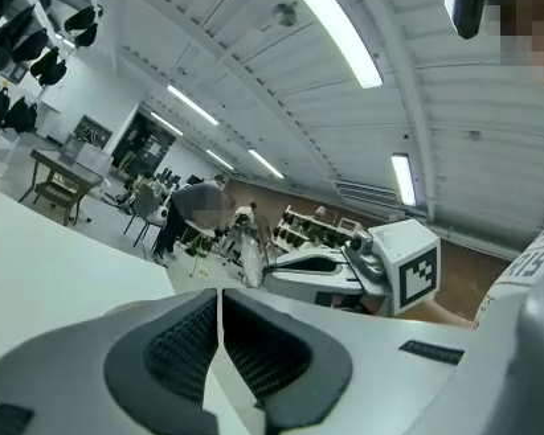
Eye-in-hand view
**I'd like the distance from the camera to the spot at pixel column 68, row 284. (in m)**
It's 0.25 metres away.

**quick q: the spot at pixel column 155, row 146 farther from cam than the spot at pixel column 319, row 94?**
yes

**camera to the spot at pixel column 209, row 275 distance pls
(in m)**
The depth is 3.08 metres.

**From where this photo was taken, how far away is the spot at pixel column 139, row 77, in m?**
3.25 metres from the camera.

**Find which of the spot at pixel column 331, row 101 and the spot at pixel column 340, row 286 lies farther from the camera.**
The spot at pixel column 331, row 101, I'd say.

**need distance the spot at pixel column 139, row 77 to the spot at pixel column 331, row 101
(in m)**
The distance is about 4.25 metres.

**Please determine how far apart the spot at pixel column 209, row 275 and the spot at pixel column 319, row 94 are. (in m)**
Roughly 3.08 metres in a straight line.

